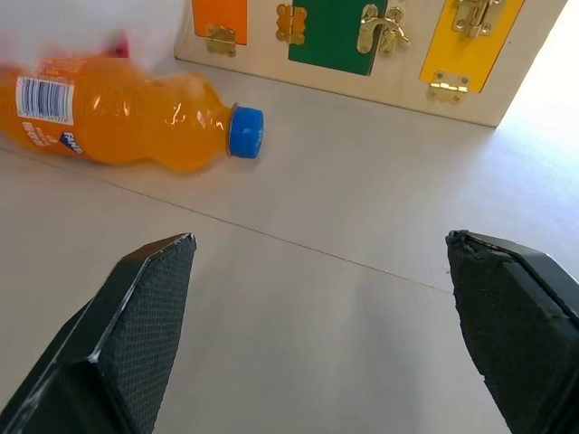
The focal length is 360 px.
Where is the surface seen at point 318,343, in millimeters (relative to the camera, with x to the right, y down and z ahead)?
(14, 52, 145)

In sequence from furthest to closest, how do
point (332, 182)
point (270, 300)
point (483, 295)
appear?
point (332, 182) → point (270, 300) → point (483, 295)

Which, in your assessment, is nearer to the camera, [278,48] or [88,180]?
[88,180]

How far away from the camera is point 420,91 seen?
0.282m

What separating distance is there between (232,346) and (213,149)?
114 mm

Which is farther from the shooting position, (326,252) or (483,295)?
(326,252)

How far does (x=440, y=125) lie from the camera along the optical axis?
0.285 meters

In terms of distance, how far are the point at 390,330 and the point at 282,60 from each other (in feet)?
0.780

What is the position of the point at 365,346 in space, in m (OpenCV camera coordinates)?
(0.033, 0.053, 0.144)

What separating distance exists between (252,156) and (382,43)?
147 mm

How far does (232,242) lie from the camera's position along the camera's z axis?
18.2cm

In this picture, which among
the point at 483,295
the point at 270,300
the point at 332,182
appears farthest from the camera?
the point at 332,182

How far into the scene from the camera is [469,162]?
249 mm

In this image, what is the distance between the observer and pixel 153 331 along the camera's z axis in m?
0.072

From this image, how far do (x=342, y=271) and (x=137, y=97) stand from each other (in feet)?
0.461

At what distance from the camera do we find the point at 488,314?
7.7 cm

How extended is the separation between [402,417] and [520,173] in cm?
20.0

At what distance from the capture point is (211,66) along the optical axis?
1.061ft

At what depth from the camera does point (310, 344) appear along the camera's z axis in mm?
144

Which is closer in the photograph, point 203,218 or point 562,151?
point 203,218

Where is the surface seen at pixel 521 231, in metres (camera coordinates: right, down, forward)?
(0.135, 0.009, 0.201)

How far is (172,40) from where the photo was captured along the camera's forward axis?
0.316 metres

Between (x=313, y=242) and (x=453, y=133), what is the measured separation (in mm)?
168
